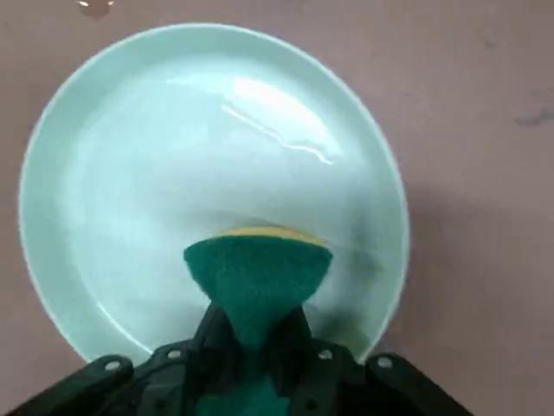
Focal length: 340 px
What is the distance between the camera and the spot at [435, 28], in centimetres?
about 14.0 cm
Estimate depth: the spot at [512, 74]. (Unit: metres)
about 0.138 m
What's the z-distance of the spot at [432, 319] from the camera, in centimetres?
about 16.0 cm
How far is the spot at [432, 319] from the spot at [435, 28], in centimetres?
about 13.1 cm
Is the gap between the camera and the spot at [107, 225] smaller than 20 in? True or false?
true
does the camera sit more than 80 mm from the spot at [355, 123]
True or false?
true
